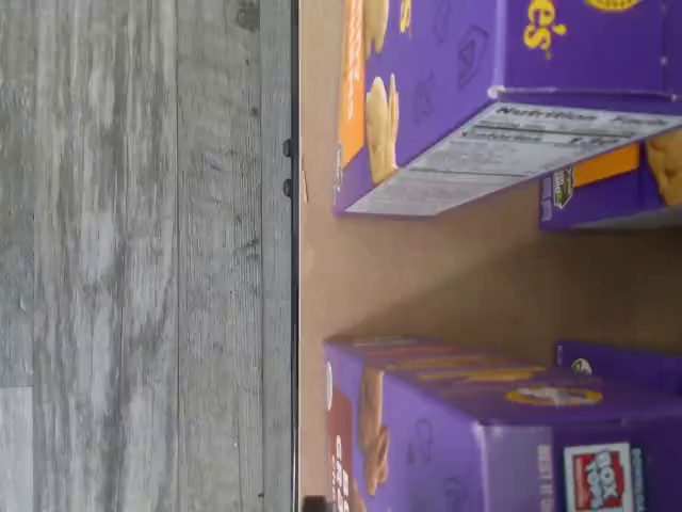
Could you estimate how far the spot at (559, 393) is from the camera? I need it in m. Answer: 0.139
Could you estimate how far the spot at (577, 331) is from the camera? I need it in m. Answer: 0.326
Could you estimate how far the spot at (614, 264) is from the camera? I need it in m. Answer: 0.330
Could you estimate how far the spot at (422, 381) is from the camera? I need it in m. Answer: 0.162
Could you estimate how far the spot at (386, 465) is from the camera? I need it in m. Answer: 0.176
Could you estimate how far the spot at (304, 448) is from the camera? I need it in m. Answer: 0.308
